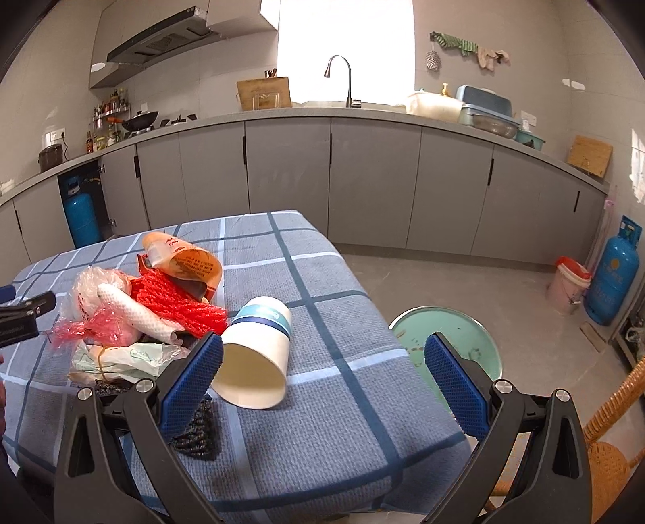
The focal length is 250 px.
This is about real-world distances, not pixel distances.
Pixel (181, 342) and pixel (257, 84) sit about 1.7 metres from each other.
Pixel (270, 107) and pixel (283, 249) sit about 1.4 metres from each other.
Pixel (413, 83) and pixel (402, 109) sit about 0.2 metres from each other.
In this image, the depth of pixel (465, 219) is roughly 1.2 metres.
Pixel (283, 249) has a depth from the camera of 0.4 metres.
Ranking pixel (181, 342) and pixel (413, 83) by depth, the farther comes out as pixel (413, 83).
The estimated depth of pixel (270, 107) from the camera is 1.3 metres.
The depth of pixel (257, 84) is 1.3 metres.
